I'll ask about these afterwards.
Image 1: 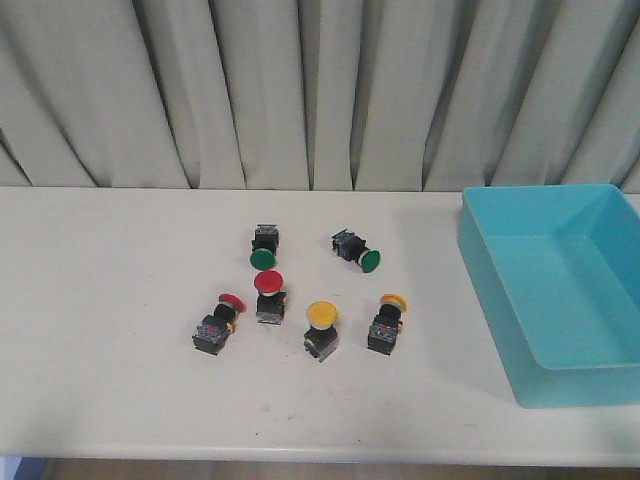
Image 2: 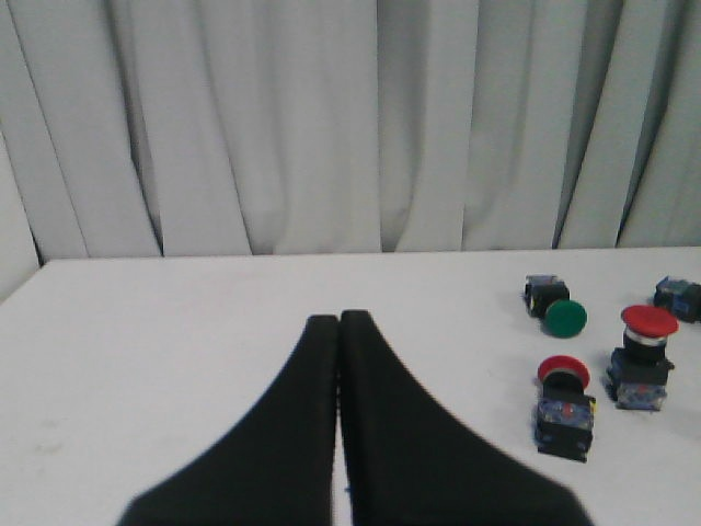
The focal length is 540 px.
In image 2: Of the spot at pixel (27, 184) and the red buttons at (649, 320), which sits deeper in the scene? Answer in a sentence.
It's the spot at pixel (27, 184).

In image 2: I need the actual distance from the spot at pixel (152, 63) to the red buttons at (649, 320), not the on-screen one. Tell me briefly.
Straight line: 54cm.

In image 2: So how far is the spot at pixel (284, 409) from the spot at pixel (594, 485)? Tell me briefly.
Close to 35cm.

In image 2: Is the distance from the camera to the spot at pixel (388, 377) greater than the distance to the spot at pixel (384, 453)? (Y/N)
Y

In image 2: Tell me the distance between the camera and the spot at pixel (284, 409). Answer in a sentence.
It's 8cm away.

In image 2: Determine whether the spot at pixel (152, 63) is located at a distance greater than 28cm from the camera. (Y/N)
Y

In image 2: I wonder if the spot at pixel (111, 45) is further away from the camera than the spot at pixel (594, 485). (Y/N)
Y

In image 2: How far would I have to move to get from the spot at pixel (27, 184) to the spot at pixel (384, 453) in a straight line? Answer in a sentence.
It's about 72cm.

